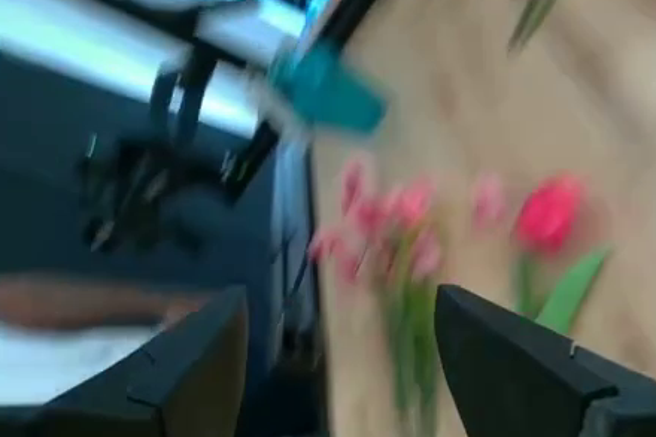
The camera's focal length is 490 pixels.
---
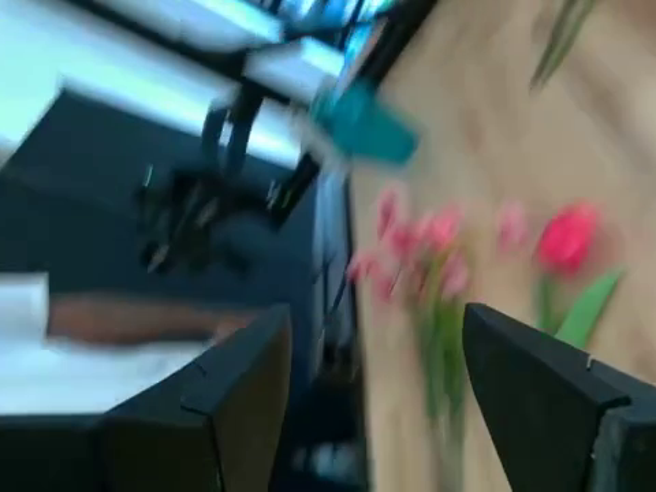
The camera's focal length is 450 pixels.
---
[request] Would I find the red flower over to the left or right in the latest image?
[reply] Right
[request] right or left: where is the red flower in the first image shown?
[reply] Right
